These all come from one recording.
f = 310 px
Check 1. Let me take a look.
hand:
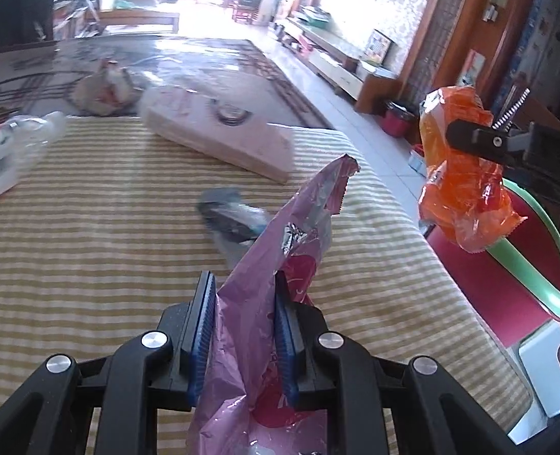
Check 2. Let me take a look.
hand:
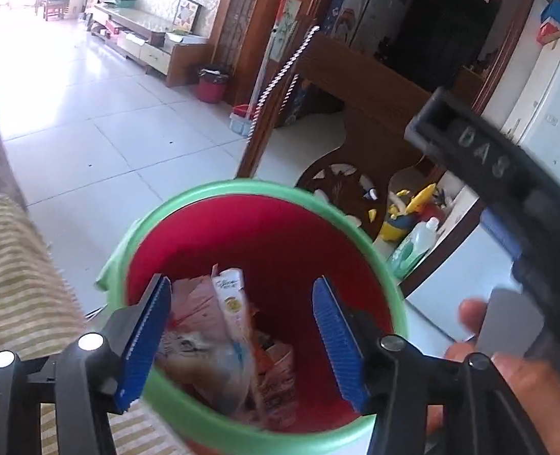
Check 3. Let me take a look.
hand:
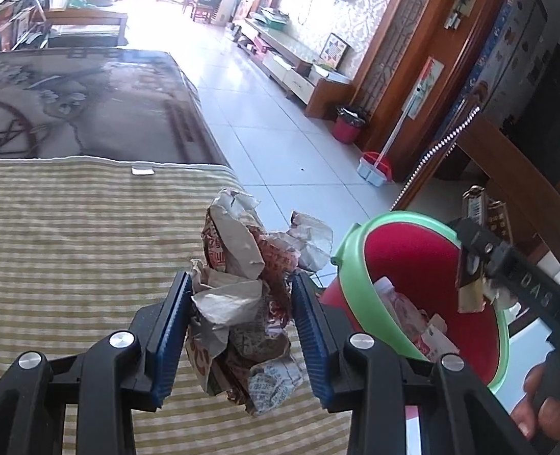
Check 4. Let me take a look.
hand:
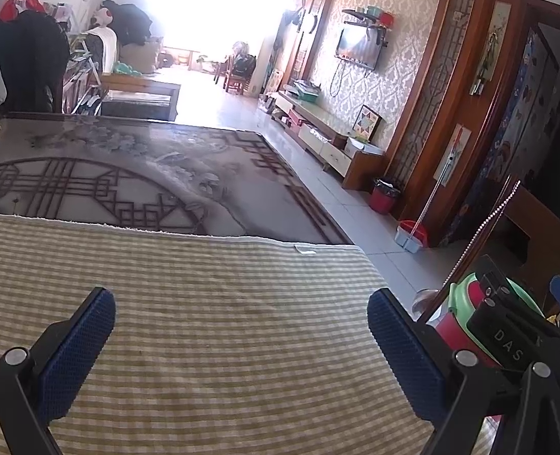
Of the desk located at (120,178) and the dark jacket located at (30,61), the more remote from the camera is the dark jacket.
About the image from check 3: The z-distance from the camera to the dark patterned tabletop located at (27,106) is 0.322 metres.
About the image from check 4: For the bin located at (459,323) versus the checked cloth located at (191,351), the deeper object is the bin.
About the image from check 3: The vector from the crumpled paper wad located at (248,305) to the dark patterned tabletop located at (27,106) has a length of 0.460 metres.
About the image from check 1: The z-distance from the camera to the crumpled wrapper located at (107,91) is 0.295 metres.
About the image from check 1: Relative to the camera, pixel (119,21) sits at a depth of 1.493 metres.
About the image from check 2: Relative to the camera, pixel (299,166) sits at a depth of 1.944 metres.
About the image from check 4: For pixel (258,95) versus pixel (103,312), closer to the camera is pixel (103,312).
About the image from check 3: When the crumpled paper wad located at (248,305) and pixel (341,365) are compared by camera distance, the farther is the crumpled paper wad located at (248,305).
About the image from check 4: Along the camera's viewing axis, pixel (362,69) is 2.965 metres out.
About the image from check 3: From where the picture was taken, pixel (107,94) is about 0.412 metres away.
